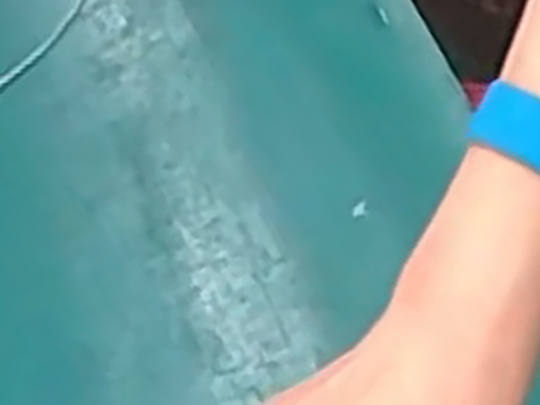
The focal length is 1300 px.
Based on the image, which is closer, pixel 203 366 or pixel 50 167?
pixel 203 366

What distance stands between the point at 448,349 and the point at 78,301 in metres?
0.23

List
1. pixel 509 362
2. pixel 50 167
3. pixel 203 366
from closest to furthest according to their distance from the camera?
pixel 509 362, pixel 203 366, pixel 50 167

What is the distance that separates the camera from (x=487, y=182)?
0.36m

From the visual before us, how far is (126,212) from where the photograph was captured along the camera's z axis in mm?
571

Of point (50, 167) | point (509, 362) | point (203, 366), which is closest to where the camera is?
point (509, 362)

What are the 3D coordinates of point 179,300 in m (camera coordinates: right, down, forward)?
(-0.038, 0.040, 0.543)

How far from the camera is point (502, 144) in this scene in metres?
0.36

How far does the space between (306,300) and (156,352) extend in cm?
6.5

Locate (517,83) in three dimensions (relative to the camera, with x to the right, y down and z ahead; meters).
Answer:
(0.071, -0.034, 0.371)

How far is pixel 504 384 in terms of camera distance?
0.35 metres

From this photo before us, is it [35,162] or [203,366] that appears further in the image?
[35,162]

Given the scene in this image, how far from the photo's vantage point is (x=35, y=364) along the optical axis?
530 millimetres

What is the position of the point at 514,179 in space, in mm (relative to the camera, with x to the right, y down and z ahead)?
(67, -6, 356)

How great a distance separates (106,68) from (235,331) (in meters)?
0.17

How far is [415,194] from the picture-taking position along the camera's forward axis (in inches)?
22.07

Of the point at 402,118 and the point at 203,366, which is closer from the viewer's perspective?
the point at 203,366

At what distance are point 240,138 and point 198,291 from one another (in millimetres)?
82

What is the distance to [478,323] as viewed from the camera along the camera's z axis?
35.5cm

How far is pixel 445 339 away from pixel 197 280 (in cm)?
20.3

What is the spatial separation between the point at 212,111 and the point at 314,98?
0.05m

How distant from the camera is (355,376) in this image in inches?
14.74

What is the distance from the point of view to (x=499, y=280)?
354 mm
